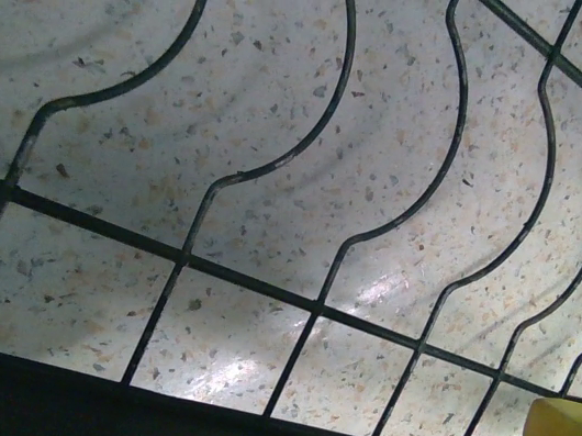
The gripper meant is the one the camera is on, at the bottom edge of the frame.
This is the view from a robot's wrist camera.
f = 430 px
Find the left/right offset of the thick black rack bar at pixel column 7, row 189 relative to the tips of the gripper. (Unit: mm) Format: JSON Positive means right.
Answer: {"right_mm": -72}
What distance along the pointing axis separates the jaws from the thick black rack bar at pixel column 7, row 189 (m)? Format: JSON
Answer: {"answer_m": 0.029}
